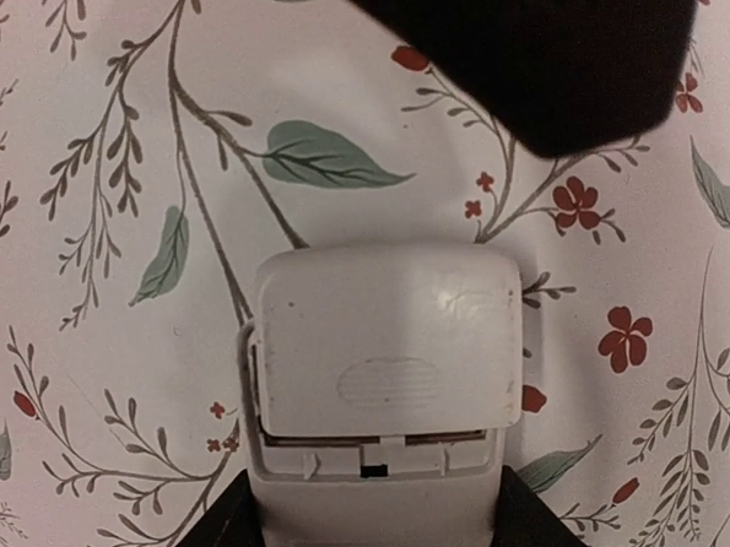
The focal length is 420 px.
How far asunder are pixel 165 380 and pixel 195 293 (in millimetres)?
25

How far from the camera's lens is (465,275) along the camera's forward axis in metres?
0.073

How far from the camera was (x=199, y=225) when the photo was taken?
0.297ft

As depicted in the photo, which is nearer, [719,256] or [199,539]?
[199,539]

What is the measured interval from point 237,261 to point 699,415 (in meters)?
0.134

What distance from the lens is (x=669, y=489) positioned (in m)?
0.093

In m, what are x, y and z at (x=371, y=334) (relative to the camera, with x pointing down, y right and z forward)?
(0.011, 0.001, 0.073)

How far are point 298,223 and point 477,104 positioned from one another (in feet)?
0.156

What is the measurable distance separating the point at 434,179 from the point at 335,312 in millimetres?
37

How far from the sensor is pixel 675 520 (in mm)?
94

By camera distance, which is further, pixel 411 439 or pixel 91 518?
pixel 91 518

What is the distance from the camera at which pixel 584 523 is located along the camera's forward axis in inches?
3.73

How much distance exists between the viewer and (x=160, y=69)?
0.087 m

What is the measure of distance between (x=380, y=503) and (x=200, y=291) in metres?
0.061

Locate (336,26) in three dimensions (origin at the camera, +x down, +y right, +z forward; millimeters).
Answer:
(-57, -7, 85)

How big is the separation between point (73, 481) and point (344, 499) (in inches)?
3.74

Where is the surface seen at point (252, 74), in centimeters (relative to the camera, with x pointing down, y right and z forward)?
(-4.6, -2.6, 8.6)

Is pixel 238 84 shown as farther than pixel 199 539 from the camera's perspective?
Yes

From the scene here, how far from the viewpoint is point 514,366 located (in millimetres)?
73

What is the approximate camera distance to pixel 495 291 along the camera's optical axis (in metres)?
0.073

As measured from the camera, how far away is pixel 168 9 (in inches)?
3.35
